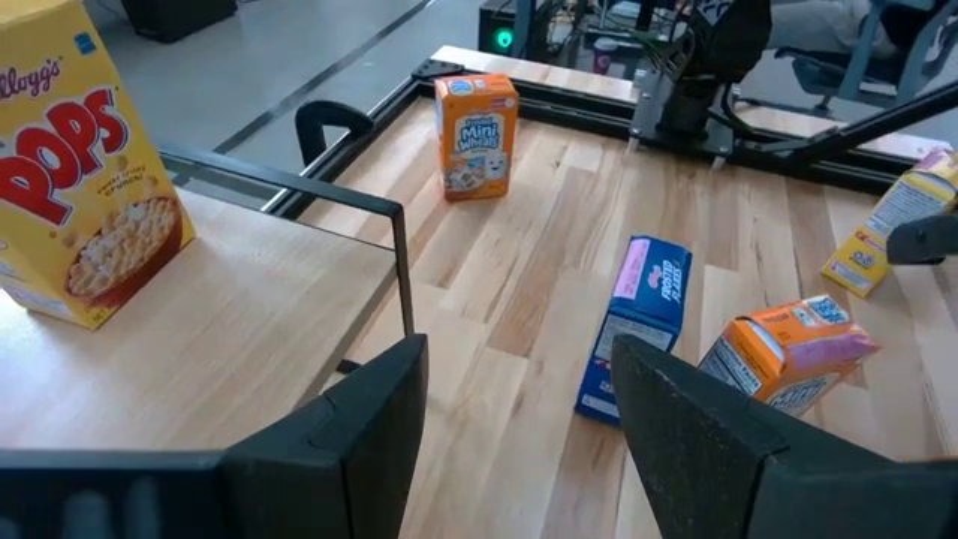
Horizontally, the yellow cereal box at (95, 222) is offset from the gripper to the left.
Projected onto the approach axis, the distance from the fingertips to the yellow cereal box at (95, 222) comes to 4.2 in.
The off-center distance of the orange box at (789, 349) from the gripper centerline is 6.1 in right.
The axial distance from the jaws to the orange box at (789, 349) is 5.3 in.
